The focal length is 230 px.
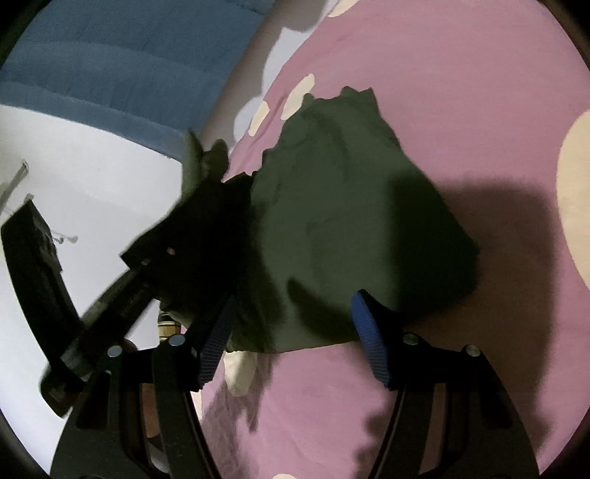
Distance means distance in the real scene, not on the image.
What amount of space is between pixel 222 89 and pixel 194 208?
0.645 m

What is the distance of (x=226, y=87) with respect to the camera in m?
0.668

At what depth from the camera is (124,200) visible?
1.123 meters

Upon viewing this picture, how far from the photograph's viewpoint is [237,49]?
19.43 inches

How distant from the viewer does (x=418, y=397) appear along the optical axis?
0.045m

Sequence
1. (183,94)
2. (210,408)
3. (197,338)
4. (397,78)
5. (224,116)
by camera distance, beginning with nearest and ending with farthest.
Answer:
1. (197,338)
2. (397,78)
3. (210,408)
4. (183,94)
5. (224,116)

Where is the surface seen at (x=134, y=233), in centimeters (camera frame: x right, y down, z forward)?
(-101.2, -1.1, 115.5)

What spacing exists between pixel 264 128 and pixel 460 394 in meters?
0.509

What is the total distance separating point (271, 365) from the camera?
18.0 cm

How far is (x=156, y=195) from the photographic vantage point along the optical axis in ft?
3.658

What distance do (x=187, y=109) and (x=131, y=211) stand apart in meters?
0.944

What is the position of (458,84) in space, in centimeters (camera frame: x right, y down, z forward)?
(10.4, -9.7, 9.3)

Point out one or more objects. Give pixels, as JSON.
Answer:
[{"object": "garment", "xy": [350, 221]}]

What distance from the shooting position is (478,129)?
0.083m

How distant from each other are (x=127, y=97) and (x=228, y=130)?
1.486 ft

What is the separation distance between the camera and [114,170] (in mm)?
913

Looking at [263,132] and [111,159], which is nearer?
[263,132]

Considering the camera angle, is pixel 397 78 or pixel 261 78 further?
pixel 261 78
